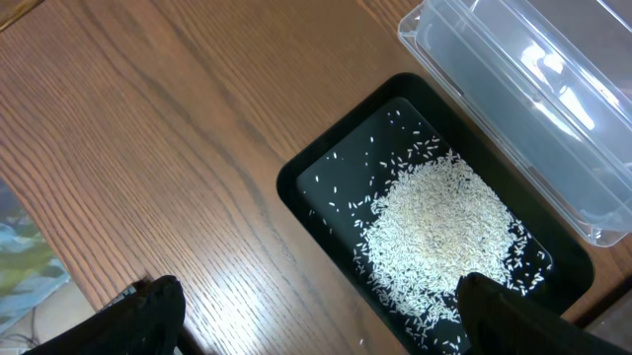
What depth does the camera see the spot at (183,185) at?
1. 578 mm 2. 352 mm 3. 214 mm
2
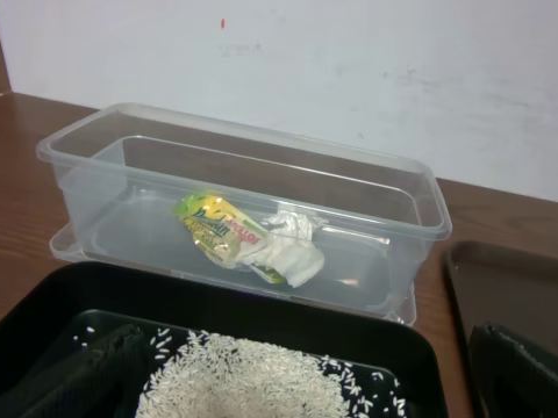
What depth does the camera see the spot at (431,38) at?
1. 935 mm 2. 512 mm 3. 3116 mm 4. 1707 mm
2
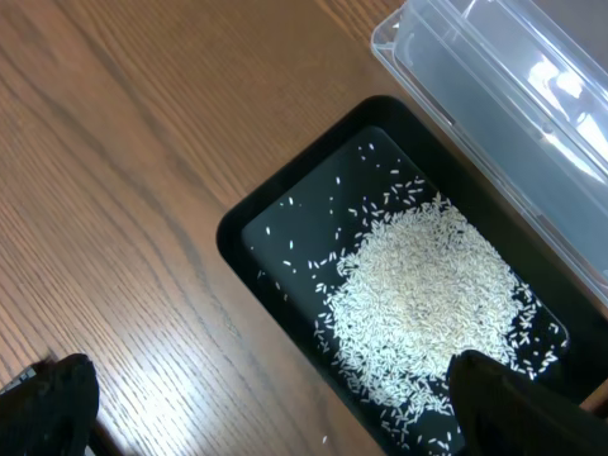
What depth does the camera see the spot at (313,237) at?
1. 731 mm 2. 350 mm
2
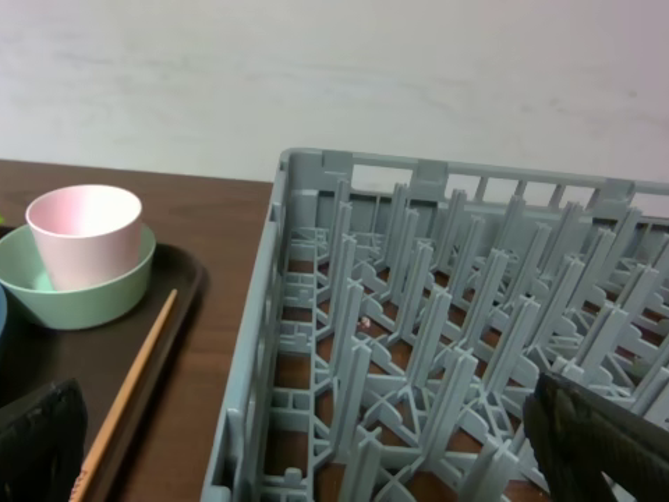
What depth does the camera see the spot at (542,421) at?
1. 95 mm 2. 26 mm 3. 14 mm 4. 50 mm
1
